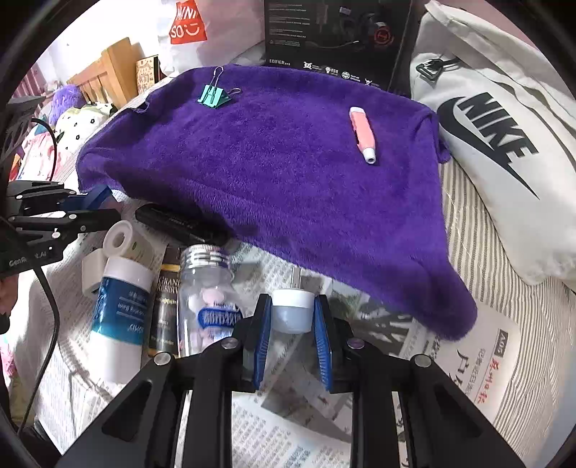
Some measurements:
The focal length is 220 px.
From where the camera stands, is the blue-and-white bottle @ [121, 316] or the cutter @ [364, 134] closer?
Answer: the blue-and-white bottle
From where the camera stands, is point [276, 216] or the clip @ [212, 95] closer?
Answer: point [276, 216]
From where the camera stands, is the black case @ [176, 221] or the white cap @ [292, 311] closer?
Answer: the white cap
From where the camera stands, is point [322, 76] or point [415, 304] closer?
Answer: point [415, 304]
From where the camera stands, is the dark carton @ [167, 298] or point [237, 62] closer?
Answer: the dark carton @ [167, 298]
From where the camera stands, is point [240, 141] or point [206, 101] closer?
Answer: point [240, 141]
